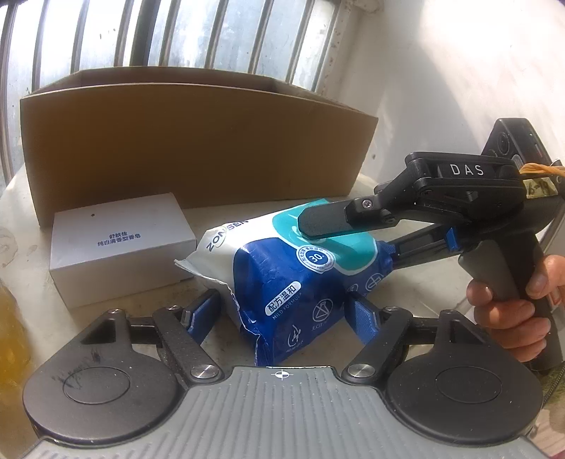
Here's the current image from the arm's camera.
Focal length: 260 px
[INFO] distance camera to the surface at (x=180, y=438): 38 mm
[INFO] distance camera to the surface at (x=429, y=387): 49 mm
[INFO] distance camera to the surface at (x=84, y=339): 65 mm
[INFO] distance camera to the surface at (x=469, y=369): 52 mm
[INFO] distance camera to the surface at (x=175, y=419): 43 mm
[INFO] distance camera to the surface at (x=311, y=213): 135 mm
